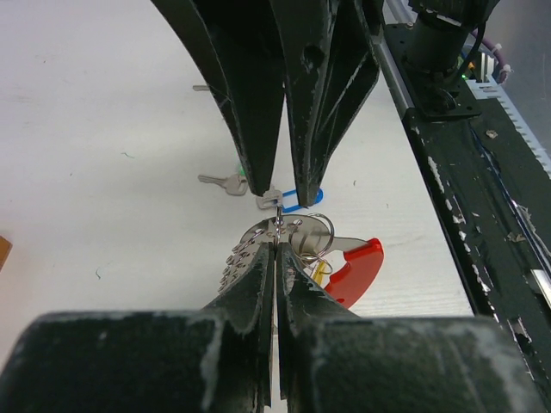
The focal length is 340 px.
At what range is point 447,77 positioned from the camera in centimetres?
40.9

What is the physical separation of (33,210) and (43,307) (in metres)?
0.105

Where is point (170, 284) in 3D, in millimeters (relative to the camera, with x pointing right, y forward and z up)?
(-92, 278, -65)

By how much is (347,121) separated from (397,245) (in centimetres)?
16.0

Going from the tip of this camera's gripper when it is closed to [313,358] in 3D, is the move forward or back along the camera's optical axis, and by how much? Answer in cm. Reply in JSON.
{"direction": "back", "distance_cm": 11.7}

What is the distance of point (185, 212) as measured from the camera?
31.7 centimetres

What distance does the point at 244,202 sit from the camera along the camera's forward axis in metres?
0.324

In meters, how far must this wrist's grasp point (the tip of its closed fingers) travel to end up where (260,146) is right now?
0.057

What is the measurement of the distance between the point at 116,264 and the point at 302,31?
25.4 centimetres

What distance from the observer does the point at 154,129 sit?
0.380m

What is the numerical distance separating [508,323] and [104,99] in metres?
0.479

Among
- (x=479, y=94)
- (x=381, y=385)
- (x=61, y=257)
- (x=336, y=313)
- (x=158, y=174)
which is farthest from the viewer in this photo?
(x=479, y=94)

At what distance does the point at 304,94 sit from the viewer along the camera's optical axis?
0.443 feet

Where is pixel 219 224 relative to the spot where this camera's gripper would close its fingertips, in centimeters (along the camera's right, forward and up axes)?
(-5.5, 16.1, 0.2)

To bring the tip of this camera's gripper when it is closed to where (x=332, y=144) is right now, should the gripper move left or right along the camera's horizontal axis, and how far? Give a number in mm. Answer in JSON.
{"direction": "right", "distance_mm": 30}

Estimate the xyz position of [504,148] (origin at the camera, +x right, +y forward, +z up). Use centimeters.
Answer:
(23.9, 35.5, 6.1)

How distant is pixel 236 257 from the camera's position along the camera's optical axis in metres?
0.166

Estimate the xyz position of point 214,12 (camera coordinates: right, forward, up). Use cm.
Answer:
(-2.5, 12.8, 7.4)

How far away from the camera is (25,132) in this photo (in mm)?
379

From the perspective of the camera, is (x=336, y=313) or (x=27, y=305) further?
(x=27, y=305)

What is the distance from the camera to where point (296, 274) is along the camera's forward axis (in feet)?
0.336

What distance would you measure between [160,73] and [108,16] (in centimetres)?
18.7

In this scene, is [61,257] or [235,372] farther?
[61,257]

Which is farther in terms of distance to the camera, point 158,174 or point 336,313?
point 158,174

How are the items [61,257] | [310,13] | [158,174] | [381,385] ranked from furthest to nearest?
1. [158,174]
2. [61,257]
3. [310,13]
4. [381,385]

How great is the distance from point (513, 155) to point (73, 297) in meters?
0.440

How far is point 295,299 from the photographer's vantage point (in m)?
0.085
